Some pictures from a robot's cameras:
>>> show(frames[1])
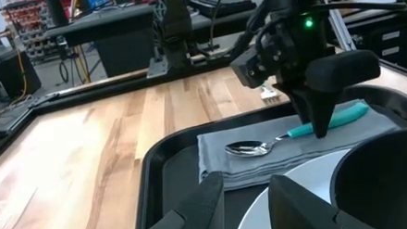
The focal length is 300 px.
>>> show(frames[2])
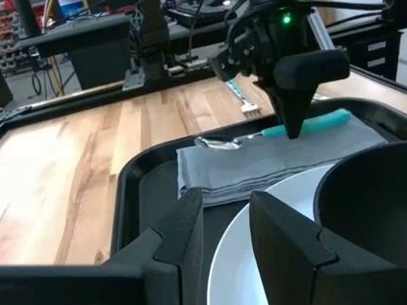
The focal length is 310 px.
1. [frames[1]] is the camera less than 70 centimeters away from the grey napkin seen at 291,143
Yep.
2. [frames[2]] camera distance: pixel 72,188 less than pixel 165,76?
Yep.
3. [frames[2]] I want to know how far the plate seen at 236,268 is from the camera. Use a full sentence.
The plate seen at 236,268 has a depth from the camera of 23.8 centimeters.
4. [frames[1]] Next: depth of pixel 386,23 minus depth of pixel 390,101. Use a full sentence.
Depth-wise, pixel 386,23 exceeds pixel 390,101 by 30.0 centimeters.
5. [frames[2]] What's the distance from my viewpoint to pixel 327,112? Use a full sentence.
The distance from the camera to pixel 327,112 is 43.4 centimeters.
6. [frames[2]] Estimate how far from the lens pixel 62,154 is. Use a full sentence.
The distance between the lens and pixel 62,154 is 52.1 centimeters.
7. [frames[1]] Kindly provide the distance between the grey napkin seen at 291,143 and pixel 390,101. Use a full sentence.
The real-world distance between the grey napkin seen at 291,143 and pixel 390,101 is approximately 15.6 centimeters.
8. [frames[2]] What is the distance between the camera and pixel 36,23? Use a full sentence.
Pixel 36,23 appears at a camera distance of 94.5 centimeters.
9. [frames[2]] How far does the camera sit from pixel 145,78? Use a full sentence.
Seen from the camera, pixel 145,78 lies at a depth of 70.5 centimeters.
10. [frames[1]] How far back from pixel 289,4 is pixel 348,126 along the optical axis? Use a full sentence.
From the camera, pixel 348,126 is more distant than pixel 289,4 by 6.0 centimeters.
